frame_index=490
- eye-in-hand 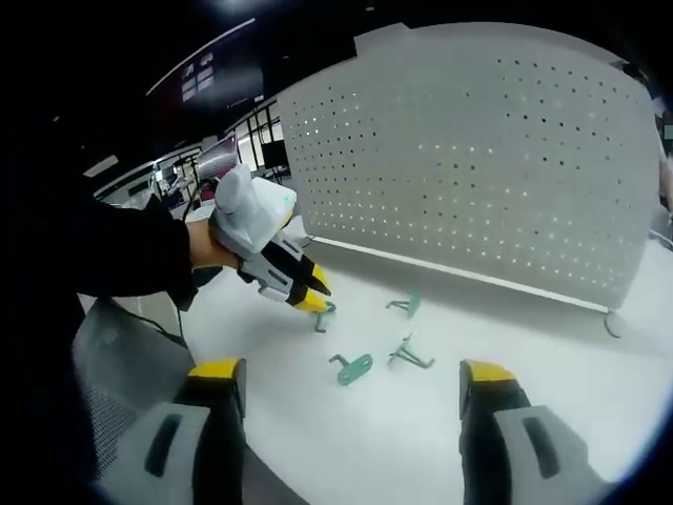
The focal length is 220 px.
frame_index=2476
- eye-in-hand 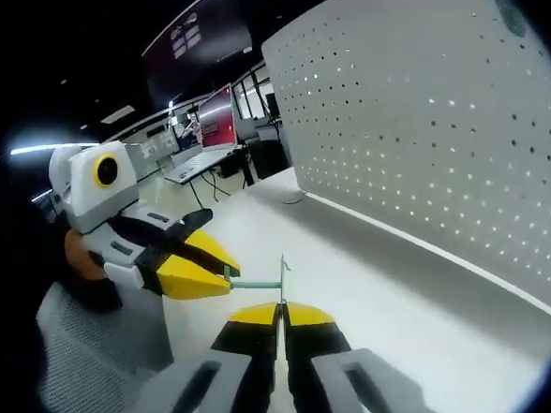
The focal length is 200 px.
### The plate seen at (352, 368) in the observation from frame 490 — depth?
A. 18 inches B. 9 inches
B. 9 inches

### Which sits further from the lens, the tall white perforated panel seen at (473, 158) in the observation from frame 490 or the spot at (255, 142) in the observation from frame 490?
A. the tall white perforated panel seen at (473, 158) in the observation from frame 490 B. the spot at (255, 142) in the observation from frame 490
B. the spot at (255, 142) in the observation from frame 490

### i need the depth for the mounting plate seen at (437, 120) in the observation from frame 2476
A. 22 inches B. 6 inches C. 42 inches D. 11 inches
B. 6 inches

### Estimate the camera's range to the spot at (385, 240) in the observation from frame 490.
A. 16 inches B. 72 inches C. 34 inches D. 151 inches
A. 16 inches

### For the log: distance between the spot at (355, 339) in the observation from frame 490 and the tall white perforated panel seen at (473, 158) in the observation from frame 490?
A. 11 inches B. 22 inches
A. 11 inches

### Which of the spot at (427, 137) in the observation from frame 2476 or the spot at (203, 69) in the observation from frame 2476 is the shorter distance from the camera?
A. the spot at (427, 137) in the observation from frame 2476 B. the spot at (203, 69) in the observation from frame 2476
A. the spot at (427, 137) in the observation from frame 2476

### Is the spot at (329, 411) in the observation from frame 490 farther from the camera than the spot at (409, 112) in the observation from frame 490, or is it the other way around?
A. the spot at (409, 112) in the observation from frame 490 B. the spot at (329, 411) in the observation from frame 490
A. the spot at (409, 112) in the observation from frame 490

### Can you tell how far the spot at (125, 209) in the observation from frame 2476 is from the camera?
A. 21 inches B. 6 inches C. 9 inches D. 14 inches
B. 6 inches

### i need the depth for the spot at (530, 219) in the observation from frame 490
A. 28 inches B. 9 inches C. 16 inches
B. 9 inches

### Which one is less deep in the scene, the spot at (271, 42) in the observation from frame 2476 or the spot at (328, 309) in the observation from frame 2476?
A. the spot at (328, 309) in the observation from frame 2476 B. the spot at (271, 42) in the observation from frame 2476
A. the spot at (328, 309) in the observation from frame 2476

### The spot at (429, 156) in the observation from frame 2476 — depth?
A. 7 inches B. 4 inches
A. 7 inches

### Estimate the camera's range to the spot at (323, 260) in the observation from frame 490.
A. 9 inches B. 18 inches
B. 18 inches

